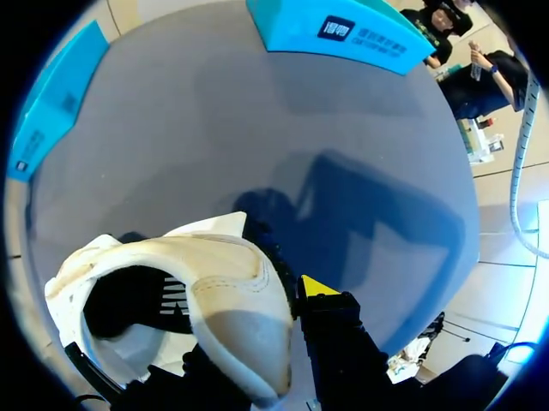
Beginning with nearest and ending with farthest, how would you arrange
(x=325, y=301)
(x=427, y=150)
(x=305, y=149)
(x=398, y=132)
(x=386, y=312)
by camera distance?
(x=325, y=301) < (x=305, y=149) < (x=386, y=312) < (x=398, y=132) < (x=427, y=150)

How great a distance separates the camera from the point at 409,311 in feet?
0.85

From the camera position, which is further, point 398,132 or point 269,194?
point 398,132

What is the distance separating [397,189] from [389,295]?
0.18 metres

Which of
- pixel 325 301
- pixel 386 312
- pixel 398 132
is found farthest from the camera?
pixel 398 132

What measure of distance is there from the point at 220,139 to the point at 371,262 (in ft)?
0.86

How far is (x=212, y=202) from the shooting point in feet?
0.62

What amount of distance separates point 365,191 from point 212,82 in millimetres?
272

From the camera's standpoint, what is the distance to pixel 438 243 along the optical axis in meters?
0.28

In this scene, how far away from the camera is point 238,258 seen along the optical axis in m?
0.08

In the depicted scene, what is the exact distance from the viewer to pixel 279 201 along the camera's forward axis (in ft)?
0.68

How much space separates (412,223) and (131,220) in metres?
0.42

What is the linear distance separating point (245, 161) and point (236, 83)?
125 mm

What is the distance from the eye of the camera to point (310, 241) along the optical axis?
215 mm

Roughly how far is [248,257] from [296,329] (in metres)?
0.18

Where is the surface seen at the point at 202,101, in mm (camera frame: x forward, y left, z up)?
(190, 112, 146)

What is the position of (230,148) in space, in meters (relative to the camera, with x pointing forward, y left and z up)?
(0.198, 0.066, 0.074)

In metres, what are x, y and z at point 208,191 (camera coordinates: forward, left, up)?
(0.190, 0.087, 0.022)

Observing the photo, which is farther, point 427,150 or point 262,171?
point 427,150

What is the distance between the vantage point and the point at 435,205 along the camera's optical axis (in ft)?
0.94

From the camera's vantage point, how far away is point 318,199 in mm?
220

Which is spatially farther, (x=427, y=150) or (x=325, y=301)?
(x=427, y=150)

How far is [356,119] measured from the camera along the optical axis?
0.24m
